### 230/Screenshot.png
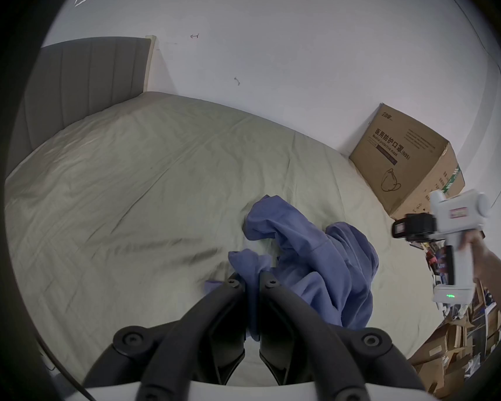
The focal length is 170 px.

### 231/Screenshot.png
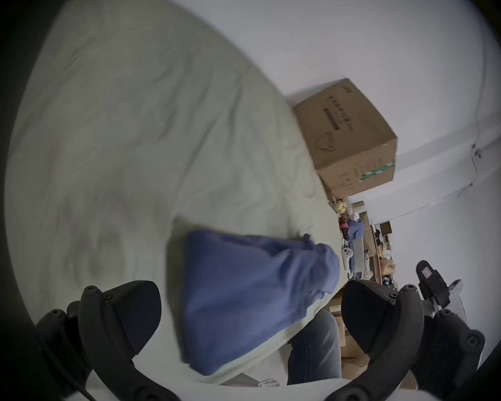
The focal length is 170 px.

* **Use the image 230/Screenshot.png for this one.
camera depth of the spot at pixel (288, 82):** 78.8 cm
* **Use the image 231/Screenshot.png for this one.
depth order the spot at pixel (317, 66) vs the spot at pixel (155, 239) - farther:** The spot at pixel (317, 66)
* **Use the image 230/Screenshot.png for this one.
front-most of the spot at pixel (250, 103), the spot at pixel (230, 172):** The spot at pixel (230, 172)
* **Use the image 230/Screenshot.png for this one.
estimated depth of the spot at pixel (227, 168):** 42.2 cm
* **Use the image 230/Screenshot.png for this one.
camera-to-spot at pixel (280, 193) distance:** 41.9 cm
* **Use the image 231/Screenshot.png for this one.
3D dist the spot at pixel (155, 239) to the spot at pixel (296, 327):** 32.0 cm
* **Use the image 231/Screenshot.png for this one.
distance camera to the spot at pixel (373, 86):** 83.3 cm
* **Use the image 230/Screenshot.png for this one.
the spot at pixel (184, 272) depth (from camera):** 21.3 cm
